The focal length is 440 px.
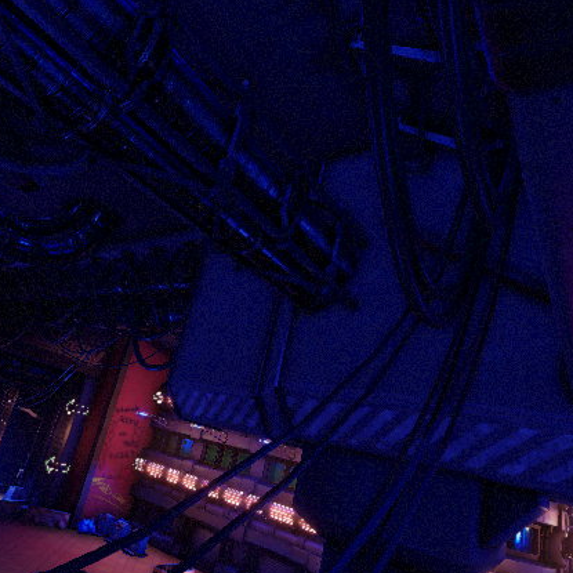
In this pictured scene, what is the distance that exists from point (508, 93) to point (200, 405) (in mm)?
9858

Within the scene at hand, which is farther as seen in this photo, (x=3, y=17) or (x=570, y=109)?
(x=3, y=17)

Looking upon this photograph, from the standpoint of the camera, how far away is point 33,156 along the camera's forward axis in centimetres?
933

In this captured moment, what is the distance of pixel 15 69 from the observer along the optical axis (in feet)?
11.4

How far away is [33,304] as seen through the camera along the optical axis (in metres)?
21.0

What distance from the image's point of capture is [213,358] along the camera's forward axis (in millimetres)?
10306

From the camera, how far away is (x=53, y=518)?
24.3 metres

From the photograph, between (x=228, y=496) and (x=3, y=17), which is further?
(x=228, y=496)

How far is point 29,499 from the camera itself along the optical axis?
26856 mm

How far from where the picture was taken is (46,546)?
20.7 metres

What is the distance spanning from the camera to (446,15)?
3.24 m

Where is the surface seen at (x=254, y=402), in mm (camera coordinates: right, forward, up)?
(-730, 9342, -2529)

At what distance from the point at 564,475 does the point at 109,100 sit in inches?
253

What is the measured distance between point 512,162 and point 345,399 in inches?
148

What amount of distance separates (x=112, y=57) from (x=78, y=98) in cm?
47

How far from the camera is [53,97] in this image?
3.81 m

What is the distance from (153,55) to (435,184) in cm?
491

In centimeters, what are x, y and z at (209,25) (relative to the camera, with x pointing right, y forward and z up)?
(-118, 669, 380)

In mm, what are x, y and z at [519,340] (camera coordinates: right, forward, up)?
(2865, 5794, -702)

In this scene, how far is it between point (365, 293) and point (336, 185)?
7.94 ft

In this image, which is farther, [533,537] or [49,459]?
[49,459]

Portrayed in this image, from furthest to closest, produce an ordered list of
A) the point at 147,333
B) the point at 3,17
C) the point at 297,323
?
the point at 147,333, the point at 297,323, the point at 3,17

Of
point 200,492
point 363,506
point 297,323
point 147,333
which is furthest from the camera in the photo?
point 147,333
